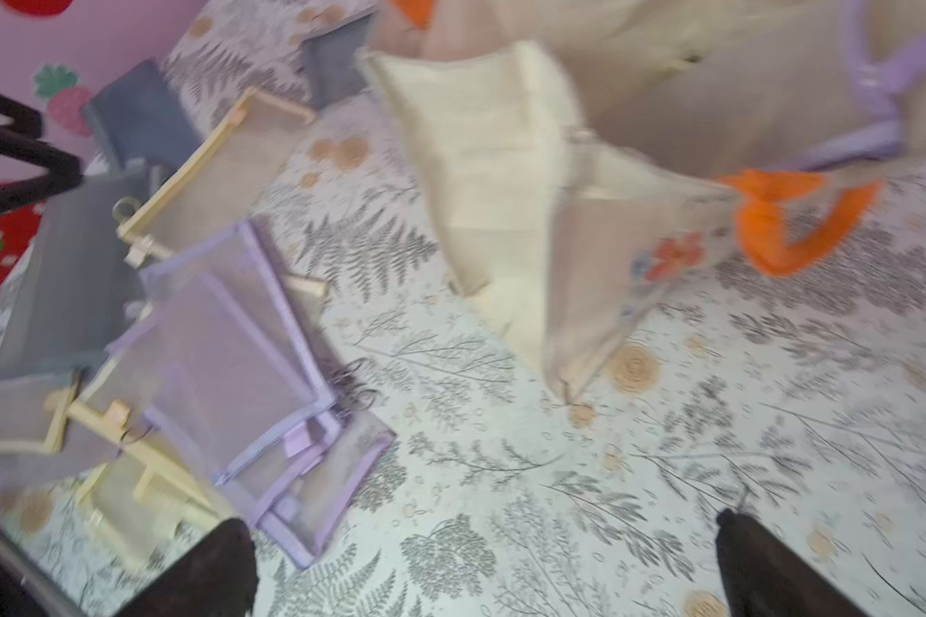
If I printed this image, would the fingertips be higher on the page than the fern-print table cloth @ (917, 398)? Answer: no
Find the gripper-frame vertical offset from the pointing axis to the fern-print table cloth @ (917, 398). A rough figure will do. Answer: down 5 in
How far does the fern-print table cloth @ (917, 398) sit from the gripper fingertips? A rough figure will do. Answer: 15 in
